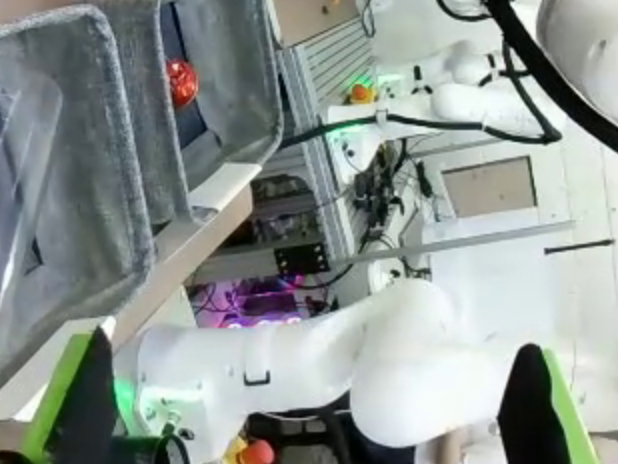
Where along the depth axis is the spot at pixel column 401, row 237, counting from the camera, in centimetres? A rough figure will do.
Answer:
232
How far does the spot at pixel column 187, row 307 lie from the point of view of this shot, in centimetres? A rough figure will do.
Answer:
102
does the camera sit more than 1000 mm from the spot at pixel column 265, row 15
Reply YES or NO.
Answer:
NO
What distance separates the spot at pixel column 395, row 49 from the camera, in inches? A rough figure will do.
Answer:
120
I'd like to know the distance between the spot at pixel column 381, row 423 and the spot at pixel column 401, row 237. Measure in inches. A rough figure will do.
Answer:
62
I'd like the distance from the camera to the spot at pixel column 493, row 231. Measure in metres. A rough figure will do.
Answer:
1.96
